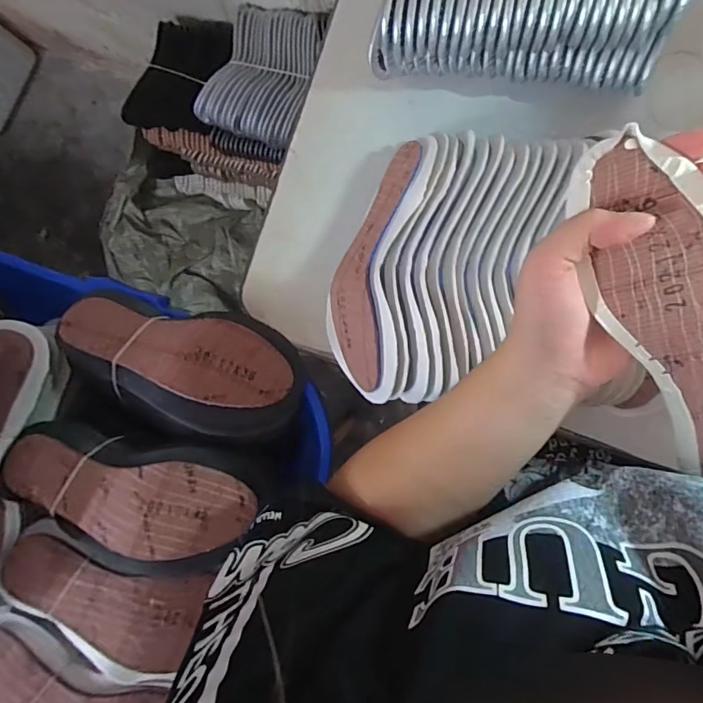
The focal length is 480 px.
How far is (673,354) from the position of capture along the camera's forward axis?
0.761 feet

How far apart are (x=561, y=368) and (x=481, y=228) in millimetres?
168

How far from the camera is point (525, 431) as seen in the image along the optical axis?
28.7 centimetres

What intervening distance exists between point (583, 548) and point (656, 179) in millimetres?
188

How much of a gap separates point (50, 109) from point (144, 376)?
3.435 ft

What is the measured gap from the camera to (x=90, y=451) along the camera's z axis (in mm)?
448

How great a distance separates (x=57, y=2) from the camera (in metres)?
0.974

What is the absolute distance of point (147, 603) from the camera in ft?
1.398

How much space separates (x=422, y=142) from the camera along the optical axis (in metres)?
0.402

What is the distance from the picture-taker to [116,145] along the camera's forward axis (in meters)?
1.251

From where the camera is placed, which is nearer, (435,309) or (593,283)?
(593,283)

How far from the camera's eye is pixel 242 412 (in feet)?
1.442

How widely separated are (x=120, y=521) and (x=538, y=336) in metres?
0.357

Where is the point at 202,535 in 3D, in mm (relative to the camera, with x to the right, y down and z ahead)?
(-122, 152, 428)

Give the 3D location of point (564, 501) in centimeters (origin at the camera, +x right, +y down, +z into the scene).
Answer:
(12.4, 8.6, 27.2)

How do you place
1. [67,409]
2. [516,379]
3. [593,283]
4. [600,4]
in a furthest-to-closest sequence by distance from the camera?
[67,409] > [600,4] > [516,379] > [593,283]

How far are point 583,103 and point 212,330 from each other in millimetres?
415

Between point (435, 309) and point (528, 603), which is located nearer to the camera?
point (528, 603)

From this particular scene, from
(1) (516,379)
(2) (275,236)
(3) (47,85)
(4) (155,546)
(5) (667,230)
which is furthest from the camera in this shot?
(3) (47,85)

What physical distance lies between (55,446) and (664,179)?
491 millimetres

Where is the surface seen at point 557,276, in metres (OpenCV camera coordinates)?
(0.106, -0.039, 0.234)

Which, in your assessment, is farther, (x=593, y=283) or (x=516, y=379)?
(x=516, y=379)

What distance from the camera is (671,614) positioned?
220 mm
